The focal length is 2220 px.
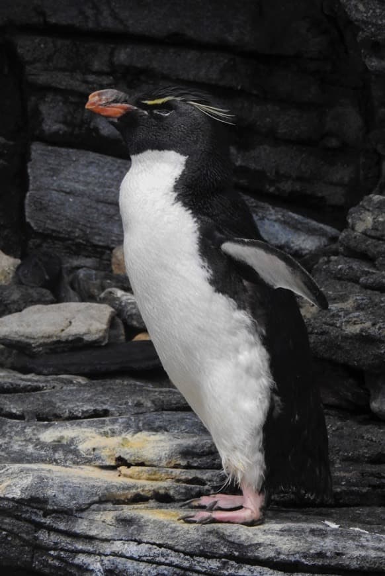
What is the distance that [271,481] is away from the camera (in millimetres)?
6180

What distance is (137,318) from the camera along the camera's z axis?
357 inches

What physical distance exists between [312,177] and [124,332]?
4.48 feet

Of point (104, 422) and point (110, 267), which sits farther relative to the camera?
point (110, 267)

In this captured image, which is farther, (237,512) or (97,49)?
(97,49)

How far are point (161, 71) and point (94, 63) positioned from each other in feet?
1.06

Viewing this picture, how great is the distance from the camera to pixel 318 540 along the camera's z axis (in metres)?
5.67

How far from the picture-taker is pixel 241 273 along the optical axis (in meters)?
6.16

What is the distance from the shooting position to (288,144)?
32.7 ft

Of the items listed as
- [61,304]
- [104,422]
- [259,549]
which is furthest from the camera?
[61,304]

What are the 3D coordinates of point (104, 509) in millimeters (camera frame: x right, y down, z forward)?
(-238, 601, 6023)

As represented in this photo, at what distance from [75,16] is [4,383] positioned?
2.54 meters

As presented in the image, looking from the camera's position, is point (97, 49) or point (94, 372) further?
point (97, 49)

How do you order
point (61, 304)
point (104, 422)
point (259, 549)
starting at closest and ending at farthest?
point (259, 549) → point (104, 422) → point (61, 304)

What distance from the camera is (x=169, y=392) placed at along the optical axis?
7777 mm

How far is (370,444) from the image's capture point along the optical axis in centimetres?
717

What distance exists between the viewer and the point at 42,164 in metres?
10.4

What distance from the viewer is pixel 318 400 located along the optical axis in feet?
21.3

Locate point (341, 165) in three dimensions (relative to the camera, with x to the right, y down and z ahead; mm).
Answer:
(666, -547, 9945)

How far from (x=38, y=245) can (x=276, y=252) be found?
192 inches

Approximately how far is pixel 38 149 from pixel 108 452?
382 centimetres

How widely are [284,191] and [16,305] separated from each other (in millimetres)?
1392

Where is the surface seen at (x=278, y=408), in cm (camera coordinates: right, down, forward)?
(24, 33, 612)
